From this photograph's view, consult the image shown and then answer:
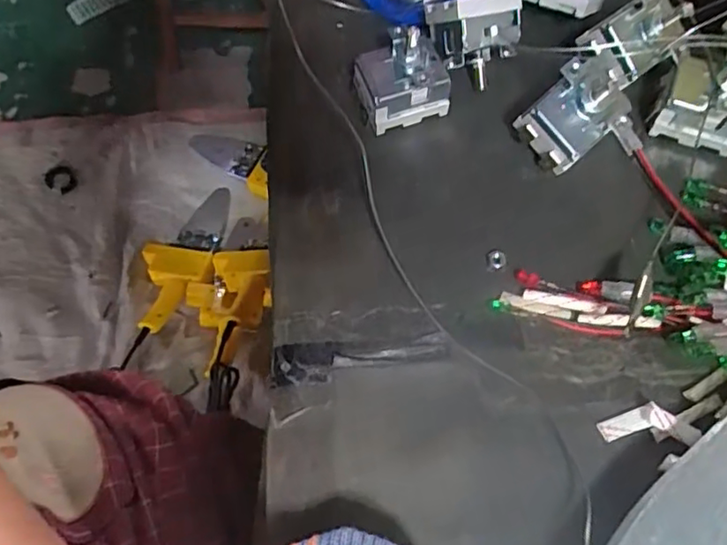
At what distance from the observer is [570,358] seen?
0.758 ft

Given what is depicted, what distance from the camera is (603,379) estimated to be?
0.746ft

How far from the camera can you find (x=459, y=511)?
0.684ft

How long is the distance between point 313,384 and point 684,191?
0.587 ft

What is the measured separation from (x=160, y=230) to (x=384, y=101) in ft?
3.192

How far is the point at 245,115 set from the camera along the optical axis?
1.239 m

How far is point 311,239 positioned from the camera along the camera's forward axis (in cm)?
26.0

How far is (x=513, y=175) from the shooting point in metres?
0.270

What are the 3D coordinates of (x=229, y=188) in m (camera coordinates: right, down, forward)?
(-0.263, -0.166, 1.188)

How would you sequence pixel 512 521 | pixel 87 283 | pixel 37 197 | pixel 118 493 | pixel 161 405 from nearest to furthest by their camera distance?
pixel 512 521 → pixel 118 493 → pixel 161 405 → pixel 87 283 → pixel 37 197

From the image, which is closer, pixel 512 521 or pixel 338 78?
pixel 512 521

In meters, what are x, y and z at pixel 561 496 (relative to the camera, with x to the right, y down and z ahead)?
(0.069, 0.078, 0.210)

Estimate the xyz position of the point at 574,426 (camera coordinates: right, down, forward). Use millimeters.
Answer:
(77, 56, 220)

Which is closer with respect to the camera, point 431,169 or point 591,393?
point 591,393

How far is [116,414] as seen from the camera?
35.5 centimetres

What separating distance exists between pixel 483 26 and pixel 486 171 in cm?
6.3

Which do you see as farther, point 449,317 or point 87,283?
point 87,283

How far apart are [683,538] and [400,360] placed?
0.107m

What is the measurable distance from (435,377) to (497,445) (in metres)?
0.033

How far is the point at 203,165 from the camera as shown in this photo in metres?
1.194

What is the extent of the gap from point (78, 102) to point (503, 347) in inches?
51.26

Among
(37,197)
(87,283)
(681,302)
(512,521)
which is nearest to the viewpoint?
(512,521)

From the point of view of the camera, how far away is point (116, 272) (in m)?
1.101
